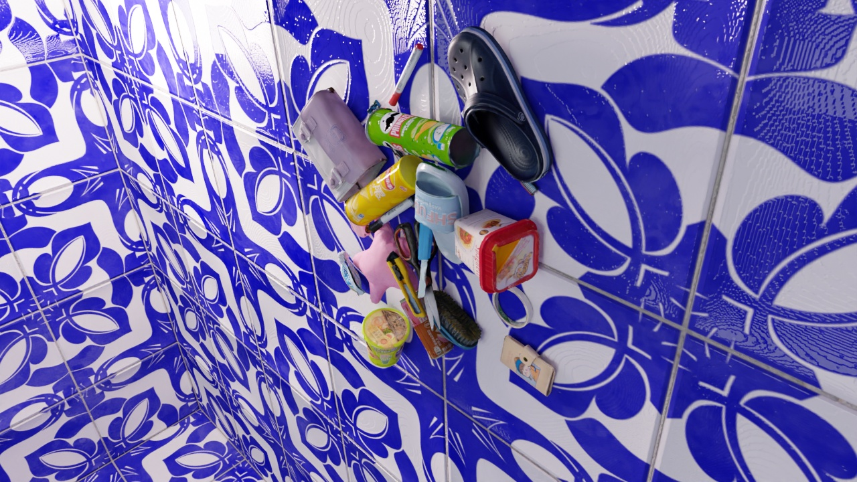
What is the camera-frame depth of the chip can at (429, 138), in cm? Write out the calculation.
Edge pixels: (364, 120), (478, 154)
Real size across the line of sight ≈ 20.7 cm
Size in pixels = √((478 − 364)² + (154 − 120)²) = 119 px
Focal length ≈ 610 px
Depth = focal length × real size / size in pixels = 610 × 20.7 / 119 = 106.1 cm
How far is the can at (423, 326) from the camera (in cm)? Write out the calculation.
Edge pixels: (399, 302), (447, 353)
Real size across the line of sight ≈ 15.2 cm
Size in pixels = √((447 − 399)² + (353 − 302)²) = 70 px
Depth = focal length × real size / size in pixels = 610 × 15.2 / 70 = 132.5 cm
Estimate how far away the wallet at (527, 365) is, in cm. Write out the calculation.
Edge pixels: (502, 345), (553, 383)
Real size across the line of sight ≈ 11.9 cm
Size in pixels = √((553 − 502)² + (383 − 345)²) = 64 px
Depth = focal length × real size / size in pixels = 610 × 11.9 / 64 = 113.4 cm
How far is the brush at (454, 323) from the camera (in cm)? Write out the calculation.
Edge pixels: (433, 291), (479, 338)
Real size across the line of sight ≈ 13.7 cm
Size in pixels = √((479 − 433)² + (338 − 291)²) = 66 px
Depth = focal length × real size / size in pixels = 610 × 13.7 / 66 = 126.6 cm
